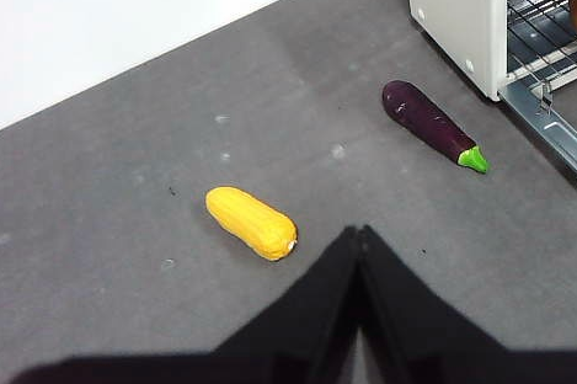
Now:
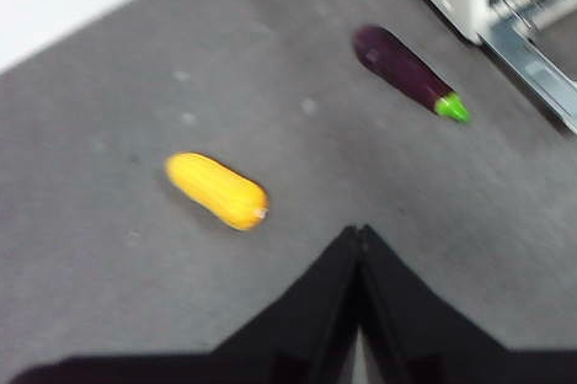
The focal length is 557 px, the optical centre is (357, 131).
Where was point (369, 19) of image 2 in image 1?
[397, 76]
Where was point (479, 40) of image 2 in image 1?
[498, 97]
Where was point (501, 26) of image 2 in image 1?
[519, 86]
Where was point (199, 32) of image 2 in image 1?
[239, 80]
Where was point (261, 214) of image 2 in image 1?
[291, 245]
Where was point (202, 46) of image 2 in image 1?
[241, 92]
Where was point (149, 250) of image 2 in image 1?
[181, 277]
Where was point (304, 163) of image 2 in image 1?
[333, 202]
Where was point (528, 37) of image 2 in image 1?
[545, 98]
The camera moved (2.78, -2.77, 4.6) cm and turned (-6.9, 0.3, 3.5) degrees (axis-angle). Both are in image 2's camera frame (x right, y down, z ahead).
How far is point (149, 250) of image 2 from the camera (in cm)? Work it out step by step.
Match in image 1: (181, 277)
Lens distortion: small
With the camera's turn undone = (181, 277) rotated by (6.9, -0.3, -3.5) degrees = (189, 218)
Parallax in x = 189 - 149 = 40 px
Pixels from centre = 189 - 357 = -168 px
Depth = (focal length × move right - pixels from centre × move ahead) / parallax = (557 × 2.78 - (-168) × 4.6) / 40 = (1548.46 - (-772.8)) / 40 = 2321.26 / 40 = 58.0 cm
